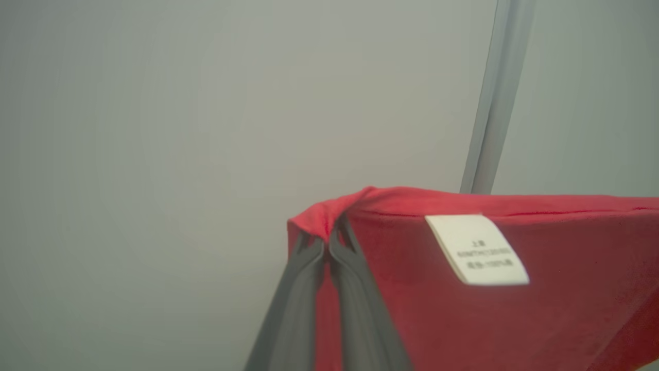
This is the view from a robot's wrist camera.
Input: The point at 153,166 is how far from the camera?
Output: About 13.8 inches
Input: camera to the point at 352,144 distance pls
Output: About 16.3 inches
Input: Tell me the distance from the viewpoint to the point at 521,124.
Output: About 18.9 inches
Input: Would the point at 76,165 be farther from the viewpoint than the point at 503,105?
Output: No
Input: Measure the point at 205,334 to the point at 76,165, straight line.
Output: About 13.3 inches
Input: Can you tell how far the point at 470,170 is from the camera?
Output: About 19.3 inches
